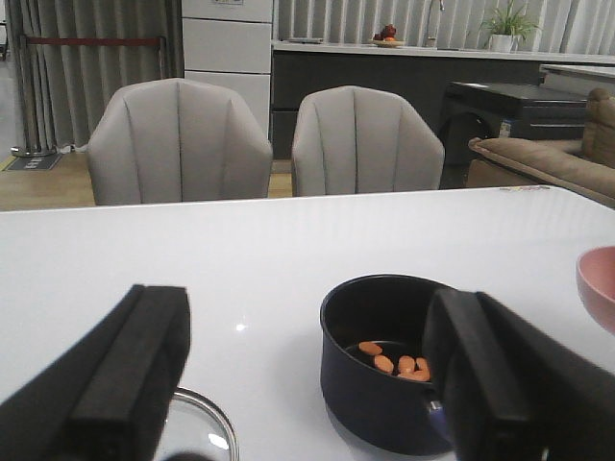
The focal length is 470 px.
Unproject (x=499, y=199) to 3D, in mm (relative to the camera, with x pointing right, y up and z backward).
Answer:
(424, 22, -1051)

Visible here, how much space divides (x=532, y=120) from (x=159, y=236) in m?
1.74

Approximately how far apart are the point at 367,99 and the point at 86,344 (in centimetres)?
145.9

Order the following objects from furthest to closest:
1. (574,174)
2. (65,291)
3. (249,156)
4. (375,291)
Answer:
(574,174) > (249,156) > (65,291) > (375,291)

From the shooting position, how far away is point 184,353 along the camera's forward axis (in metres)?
0.10

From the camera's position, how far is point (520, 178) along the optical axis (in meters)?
1.73

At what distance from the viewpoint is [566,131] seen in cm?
202.2

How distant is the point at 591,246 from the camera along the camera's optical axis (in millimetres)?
839

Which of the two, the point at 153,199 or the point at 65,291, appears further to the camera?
the point at 153,199

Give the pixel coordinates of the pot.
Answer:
(380,376)

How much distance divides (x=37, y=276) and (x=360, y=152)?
1016 millimetres

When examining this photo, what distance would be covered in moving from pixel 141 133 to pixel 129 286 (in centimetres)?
75.6

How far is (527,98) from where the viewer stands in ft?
6.51

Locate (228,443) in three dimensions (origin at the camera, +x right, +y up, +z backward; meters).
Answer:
(-0.068, -0.198, -0.401)

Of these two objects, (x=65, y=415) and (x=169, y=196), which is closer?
(x=65, y=415)

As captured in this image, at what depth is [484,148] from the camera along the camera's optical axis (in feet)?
6.21

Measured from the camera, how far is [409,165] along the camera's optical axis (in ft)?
4.74

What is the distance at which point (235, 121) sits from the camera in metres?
1.33
